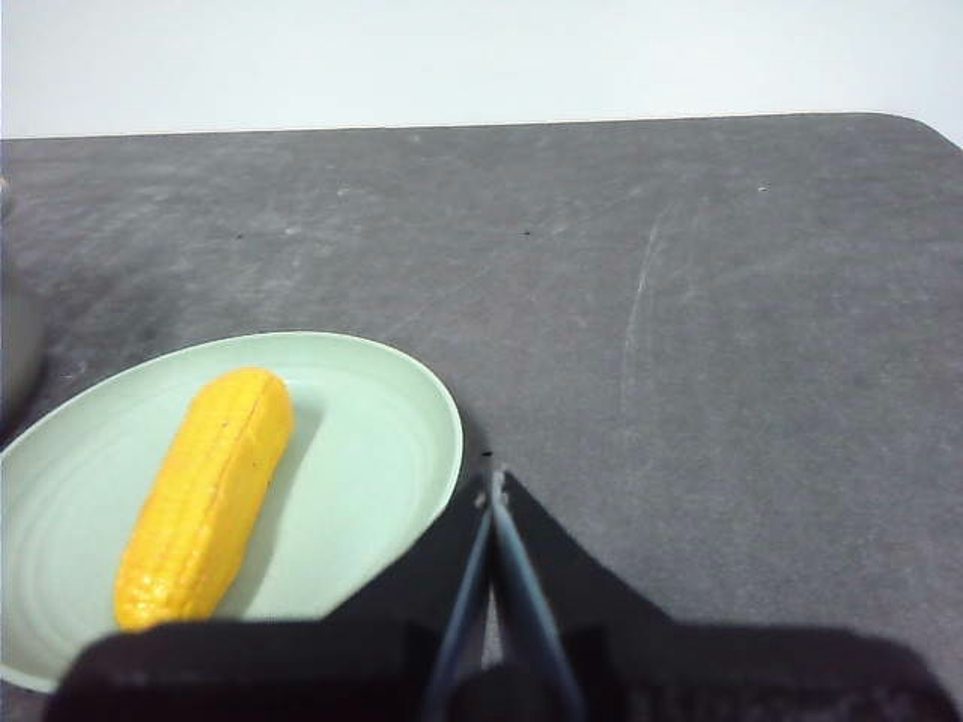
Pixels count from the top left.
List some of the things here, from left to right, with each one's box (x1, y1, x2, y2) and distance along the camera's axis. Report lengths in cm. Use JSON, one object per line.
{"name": "light green plate", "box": [0, 332, 462, 690], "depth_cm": 31.0}
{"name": "yellow corn cob", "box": [114, 367, 293, 629], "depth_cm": 23.1}

